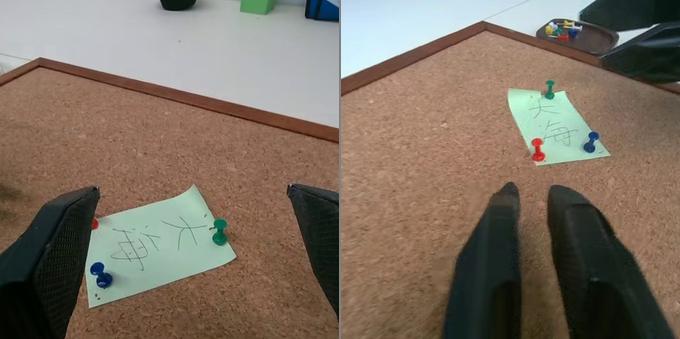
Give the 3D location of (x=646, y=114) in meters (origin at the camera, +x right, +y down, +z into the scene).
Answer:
(0.106, -0.043, 0.215)

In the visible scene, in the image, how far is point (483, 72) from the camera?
23.8cm

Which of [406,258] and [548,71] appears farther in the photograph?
[548,71]

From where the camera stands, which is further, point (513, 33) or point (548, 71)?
point (513, 33)

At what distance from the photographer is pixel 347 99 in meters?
0.194

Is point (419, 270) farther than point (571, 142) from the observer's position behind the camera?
No

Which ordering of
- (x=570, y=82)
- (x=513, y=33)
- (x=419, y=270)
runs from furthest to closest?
1. (x=513, y=33)
2. (x=570, y=82)
3. (x=419, y=270)

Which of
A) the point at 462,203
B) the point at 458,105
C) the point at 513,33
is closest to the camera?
the point at 462,203

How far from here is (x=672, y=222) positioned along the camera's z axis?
0.143 meters

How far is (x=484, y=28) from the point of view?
12.10 inches

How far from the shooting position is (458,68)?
241 millimetres

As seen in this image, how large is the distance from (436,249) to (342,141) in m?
0.095

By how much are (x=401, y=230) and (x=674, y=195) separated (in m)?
0.147

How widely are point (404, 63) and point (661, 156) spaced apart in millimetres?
213

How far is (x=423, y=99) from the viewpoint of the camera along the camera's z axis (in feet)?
0.660

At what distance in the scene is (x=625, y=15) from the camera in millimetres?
182

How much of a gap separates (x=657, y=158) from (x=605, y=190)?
0.051 metres

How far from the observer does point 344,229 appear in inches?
4.87

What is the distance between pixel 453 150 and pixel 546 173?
0.056 m

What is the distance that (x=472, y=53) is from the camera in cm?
26.3

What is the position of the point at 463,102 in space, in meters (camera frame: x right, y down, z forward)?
(-0.035, -0.049, 0.204)

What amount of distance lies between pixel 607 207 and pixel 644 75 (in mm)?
72

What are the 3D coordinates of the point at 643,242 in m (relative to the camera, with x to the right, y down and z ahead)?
(0.064, 0.036, 0.133)
